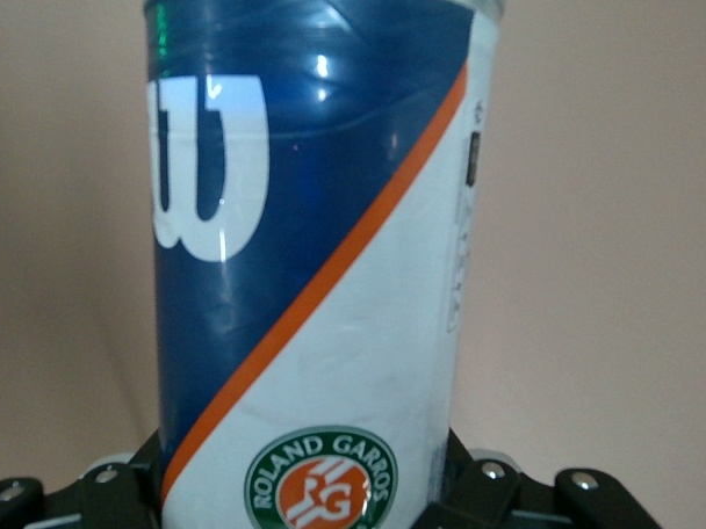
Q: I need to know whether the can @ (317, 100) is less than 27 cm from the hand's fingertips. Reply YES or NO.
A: YES.
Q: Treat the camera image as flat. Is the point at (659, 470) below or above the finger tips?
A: Below.
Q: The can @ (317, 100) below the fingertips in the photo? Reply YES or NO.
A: NO.
